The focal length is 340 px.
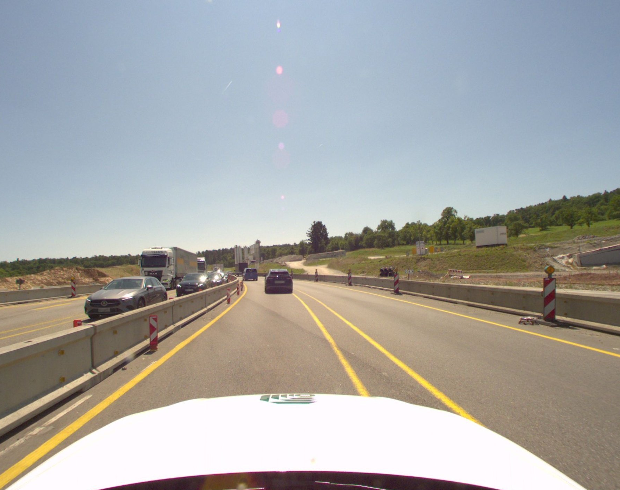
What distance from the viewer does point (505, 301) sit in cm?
1152

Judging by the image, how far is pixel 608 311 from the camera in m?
7.99

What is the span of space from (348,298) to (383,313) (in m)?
5.88

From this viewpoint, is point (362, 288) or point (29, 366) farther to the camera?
point (362, 288)

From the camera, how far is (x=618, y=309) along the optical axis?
7739mm

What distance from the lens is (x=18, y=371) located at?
3127 millimetres

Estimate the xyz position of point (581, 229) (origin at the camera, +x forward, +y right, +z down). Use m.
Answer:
(70.24, 52.12, -2.70)

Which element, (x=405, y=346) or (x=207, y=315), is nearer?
(x=405, y=346)

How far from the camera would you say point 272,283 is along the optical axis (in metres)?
21.1

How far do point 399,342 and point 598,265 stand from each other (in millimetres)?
53006

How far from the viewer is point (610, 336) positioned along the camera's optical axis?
7352 mm

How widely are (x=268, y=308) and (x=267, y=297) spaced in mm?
5100

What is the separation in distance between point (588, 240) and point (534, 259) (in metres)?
10.5

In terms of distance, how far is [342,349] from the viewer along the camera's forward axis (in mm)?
6361

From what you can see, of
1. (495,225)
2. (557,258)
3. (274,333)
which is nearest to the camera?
(274,333)

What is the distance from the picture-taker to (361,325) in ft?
29.3

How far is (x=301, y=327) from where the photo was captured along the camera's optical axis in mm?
8832

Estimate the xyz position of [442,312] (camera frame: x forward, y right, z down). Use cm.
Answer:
(1159, 436, 225)

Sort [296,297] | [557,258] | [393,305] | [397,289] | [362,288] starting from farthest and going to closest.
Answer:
[557,258], [362,288], [397,289], [296,297], [393,305]

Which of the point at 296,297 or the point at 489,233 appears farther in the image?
the point at 489,233

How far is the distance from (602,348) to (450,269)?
42605 mm

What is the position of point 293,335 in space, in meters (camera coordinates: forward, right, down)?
(7.72, -0.41, 2.08)

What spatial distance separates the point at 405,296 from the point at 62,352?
652 inches
